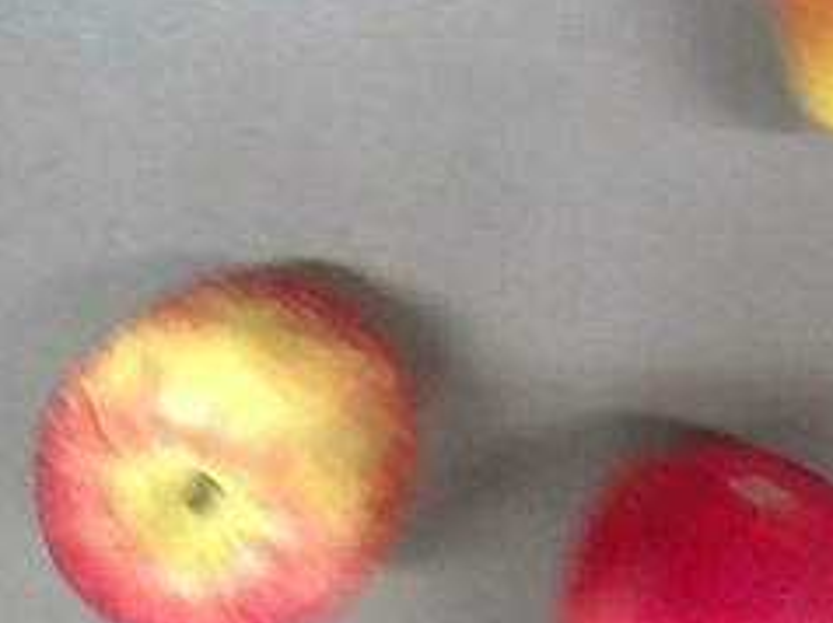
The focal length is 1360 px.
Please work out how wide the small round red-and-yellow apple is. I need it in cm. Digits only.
7.7
